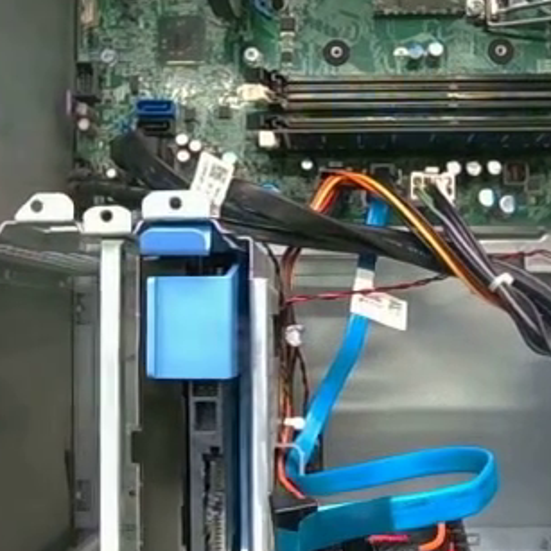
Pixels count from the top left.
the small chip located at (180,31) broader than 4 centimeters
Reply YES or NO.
NO

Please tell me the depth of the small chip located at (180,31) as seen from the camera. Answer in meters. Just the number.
0.326

